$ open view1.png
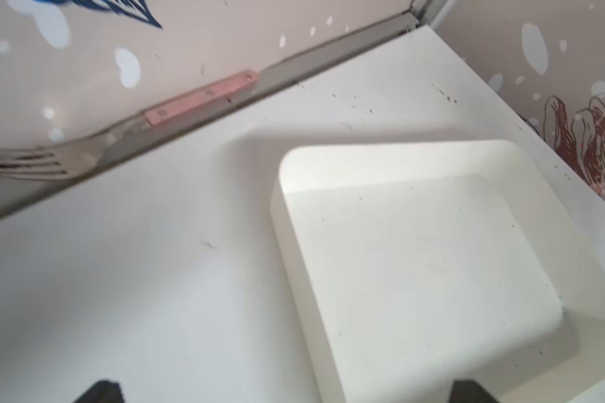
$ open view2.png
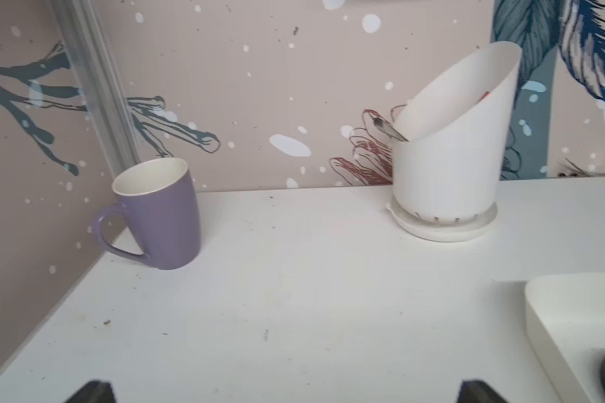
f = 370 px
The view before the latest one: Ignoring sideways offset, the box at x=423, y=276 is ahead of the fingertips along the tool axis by 16.7 cm.
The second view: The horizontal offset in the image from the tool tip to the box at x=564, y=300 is 22.2 cm to the right.
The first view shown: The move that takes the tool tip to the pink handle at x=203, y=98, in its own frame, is 7.4 cm to the left, 1.2 cm up and 24.8 cm forward.
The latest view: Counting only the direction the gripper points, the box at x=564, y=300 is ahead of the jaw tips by 16.3 cm.
